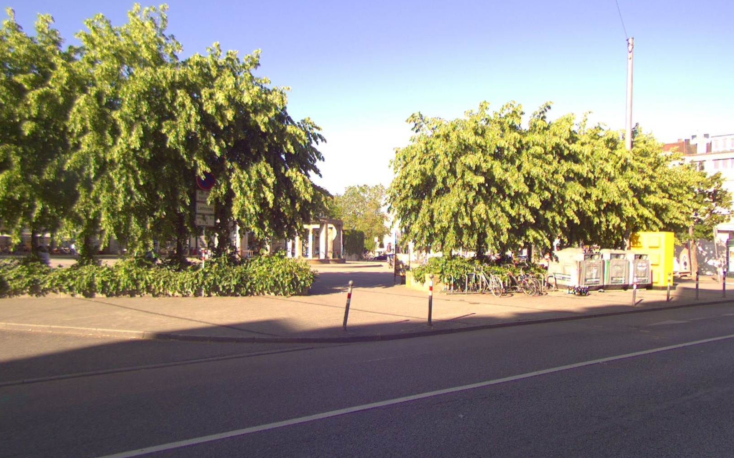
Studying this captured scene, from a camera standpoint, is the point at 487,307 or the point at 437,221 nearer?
the point at 487,307

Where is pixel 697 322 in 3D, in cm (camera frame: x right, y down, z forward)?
(730, 199, 978)

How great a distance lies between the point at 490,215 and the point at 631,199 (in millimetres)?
9421

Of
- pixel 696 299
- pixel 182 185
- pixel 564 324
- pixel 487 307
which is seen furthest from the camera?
pixel 696 299

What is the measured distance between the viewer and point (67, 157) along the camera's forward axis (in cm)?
1116

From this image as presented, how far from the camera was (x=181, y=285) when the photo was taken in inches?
524

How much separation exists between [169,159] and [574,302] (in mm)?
12426

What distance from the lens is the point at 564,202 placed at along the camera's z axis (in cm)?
1783

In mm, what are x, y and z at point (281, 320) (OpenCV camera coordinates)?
(-1805, 1857, 9387)

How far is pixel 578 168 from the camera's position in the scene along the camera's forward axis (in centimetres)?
1759

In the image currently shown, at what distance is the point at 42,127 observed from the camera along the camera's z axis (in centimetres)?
1204

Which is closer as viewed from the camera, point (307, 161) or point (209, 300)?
point (209, 300)

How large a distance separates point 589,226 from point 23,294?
67.9 feet

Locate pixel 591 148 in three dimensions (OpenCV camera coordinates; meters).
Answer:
(9.37, -3.23, 18.70)

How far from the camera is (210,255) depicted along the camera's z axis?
571 inches

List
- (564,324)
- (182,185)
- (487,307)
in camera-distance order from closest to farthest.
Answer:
(564,324) < (487,307) < (182,185)

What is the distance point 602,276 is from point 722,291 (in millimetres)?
4890

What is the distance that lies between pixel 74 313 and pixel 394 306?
7.32 meters

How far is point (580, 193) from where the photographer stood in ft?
61.1

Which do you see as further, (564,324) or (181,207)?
(181,207)

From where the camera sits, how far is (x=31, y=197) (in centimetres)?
1177

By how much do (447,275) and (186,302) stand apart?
870cm

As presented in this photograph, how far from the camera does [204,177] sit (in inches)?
534
